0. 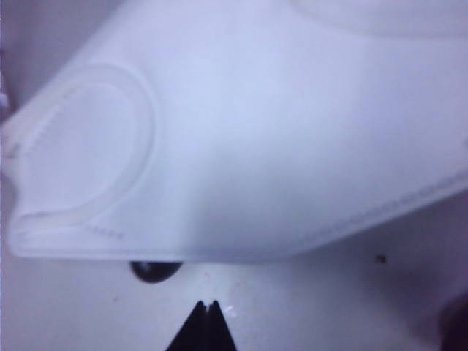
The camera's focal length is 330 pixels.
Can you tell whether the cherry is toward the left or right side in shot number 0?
left

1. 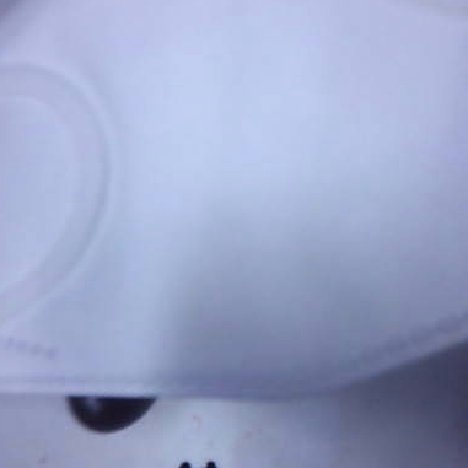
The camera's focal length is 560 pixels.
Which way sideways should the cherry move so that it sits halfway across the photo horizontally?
right

